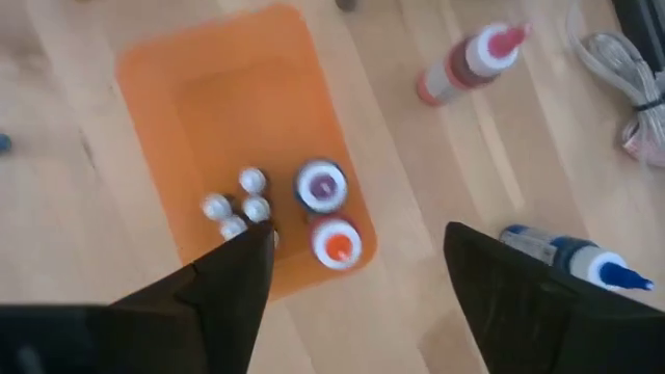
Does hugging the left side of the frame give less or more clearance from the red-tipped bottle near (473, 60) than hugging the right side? More
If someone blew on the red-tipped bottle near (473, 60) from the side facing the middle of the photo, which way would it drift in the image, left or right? Right
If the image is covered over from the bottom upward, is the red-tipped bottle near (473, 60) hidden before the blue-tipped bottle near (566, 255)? No
